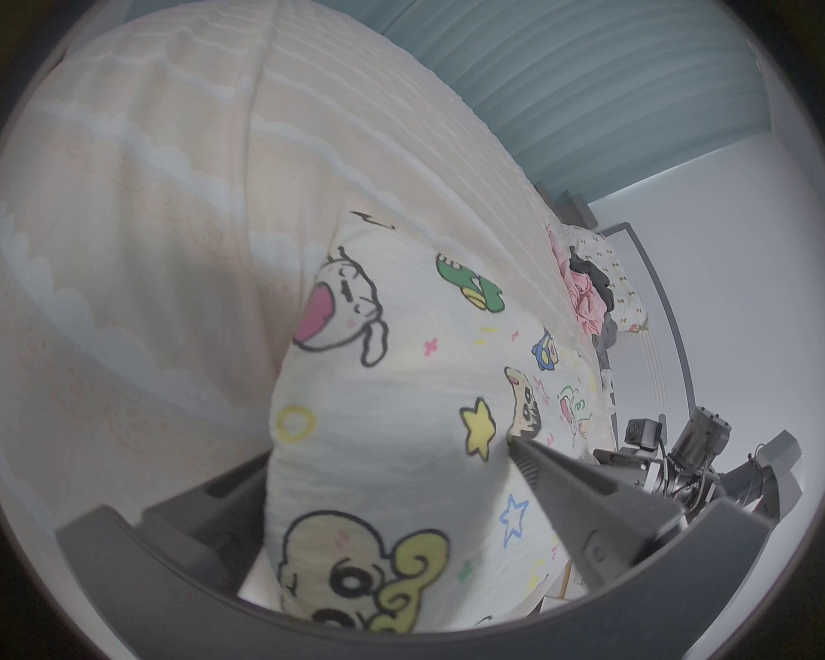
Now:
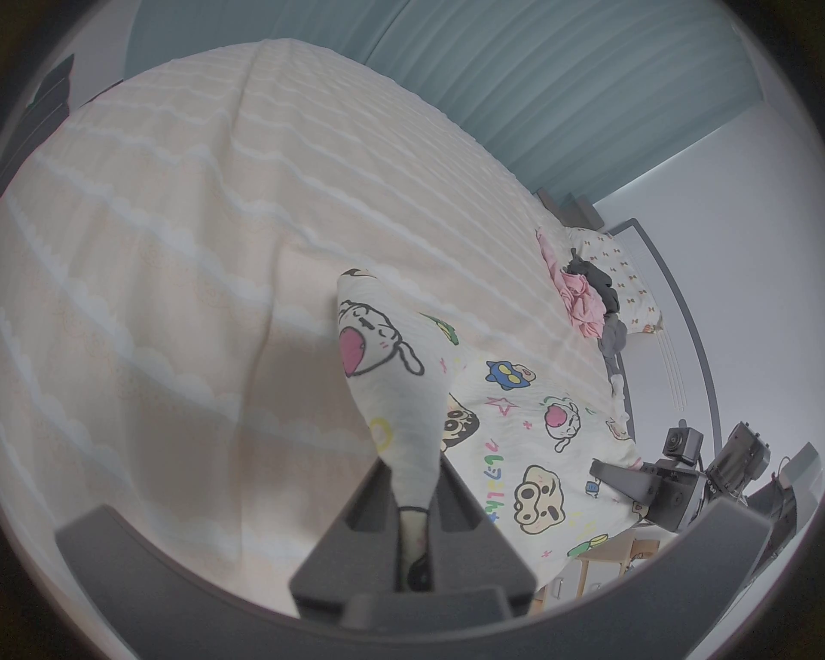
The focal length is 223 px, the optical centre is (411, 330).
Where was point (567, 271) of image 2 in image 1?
[573, 269]
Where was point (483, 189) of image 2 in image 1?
[506, 180]
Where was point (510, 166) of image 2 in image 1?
[513, 158]
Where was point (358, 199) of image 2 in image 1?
[430, 171]
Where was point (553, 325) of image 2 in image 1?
[569, 322]
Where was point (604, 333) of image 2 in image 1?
[602, 330]
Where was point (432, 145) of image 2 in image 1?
[462, 127]
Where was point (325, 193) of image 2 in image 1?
[400, 156]
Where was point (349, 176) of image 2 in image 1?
[415, 143]
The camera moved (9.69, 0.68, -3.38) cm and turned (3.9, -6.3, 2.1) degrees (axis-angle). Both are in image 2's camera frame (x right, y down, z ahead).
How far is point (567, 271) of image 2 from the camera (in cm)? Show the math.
Same point in image 1: (573, 269)
Lens distortion: too large to triangulate
Depth by eye ~ 64.7 cm
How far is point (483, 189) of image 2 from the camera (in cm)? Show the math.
Same point in image 1: (506, 180)
Lens distortion: too large to triangulate
Depth by eye ~ 51.4 cm
